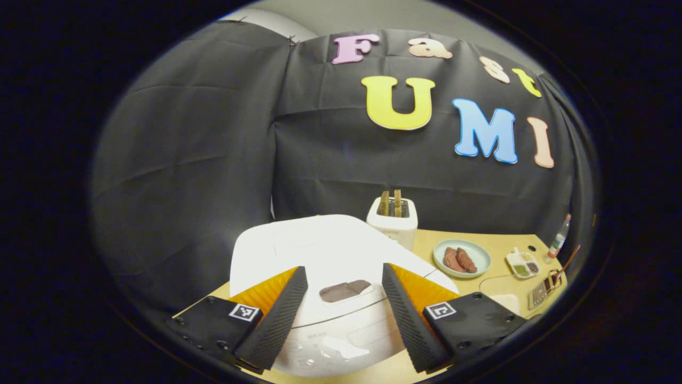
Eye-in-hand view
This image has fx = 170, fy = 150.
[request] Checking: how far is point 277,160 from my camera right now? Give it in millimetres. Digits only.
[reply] 933
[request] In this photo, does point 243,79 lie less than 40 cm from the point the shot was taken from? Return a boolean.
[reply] False
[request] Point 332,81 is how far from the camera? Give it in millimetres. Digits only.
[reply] 726
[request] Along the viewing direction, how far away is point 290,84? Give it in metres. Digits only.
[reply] 0.818
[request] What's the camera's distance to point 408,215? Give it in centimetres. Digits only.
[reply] 42.5
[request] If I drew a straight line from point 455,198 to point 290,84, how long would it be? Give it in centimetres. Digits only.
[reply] 115.2
